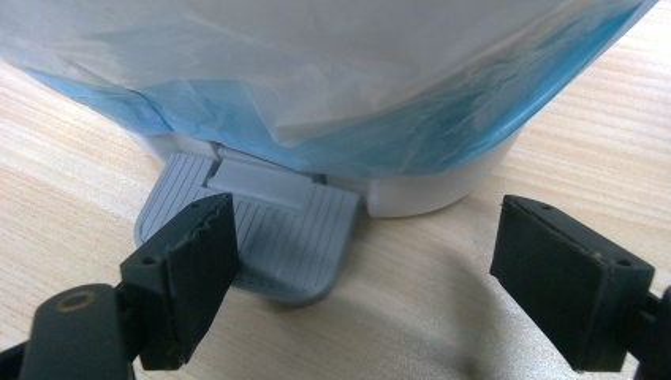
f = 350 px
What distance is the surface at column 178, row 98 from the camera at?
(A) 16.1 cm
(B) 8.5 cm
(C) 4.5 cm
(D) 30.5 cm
(B) 8.5 cm
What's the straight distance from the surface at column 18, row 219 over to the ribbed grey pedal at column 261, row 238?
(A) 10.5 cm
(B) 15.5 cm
(A) 10.5 cm
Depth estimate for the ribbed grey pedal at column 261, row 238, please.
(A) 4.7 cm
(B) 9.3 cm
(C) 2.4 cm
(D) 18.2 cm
(B) 9.3 cm
